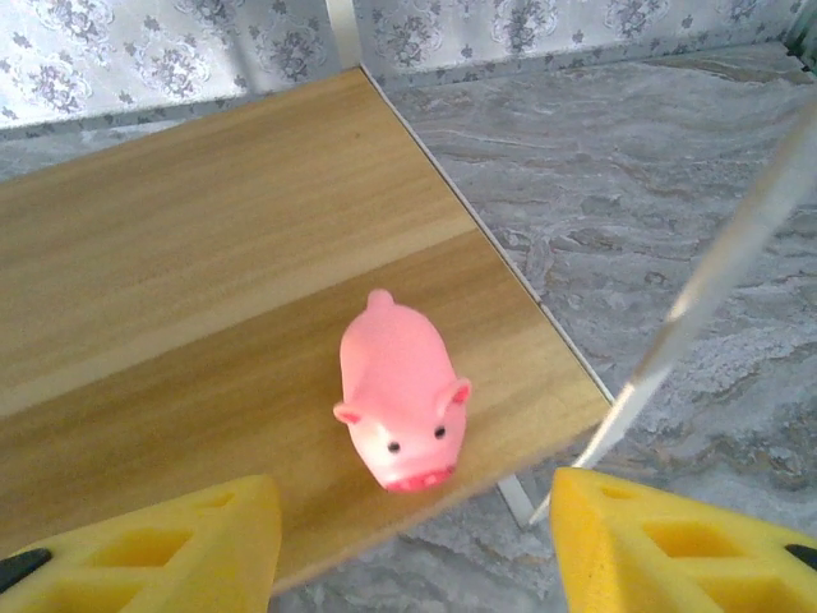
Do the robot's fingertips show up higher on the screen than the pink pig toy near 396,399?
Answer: no
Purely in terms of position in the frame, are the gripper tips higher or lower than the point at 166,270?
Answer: lower
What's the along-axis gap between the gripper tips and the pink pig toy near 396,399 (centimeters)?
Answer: 2.9
